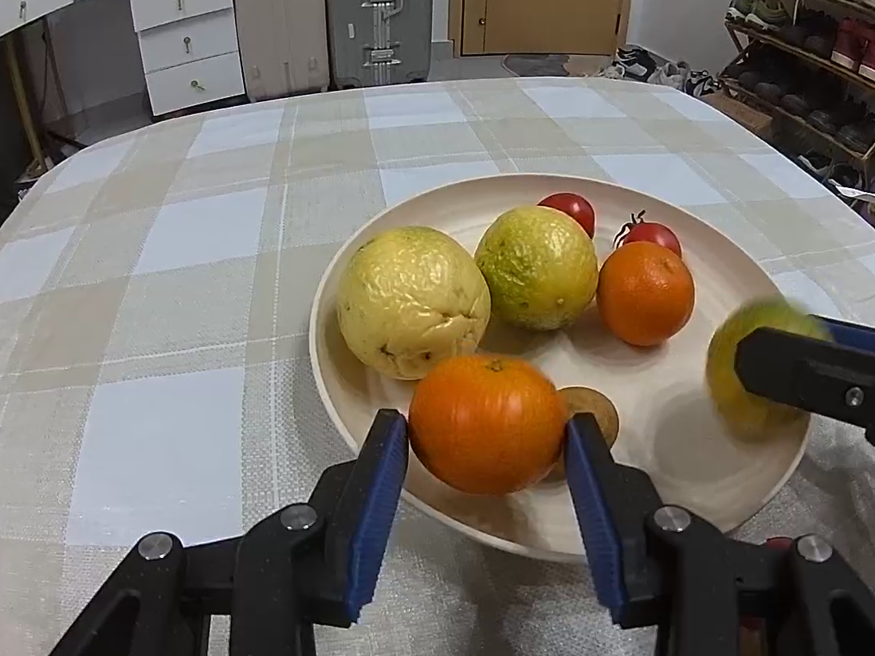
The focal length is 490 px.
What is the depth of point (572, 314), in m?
0.21
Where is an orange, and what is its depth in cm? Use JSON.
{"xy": [486, 422], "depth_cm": 11.3}
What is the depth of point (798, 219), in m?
0.33
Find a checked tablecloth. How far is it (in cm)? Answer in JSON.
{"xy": [179, 275], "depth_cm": 25.9}
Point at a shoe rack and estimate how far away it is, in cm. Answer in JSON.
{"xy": [829, 12], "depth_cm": 124.3}
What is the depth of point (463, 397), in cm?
11.7
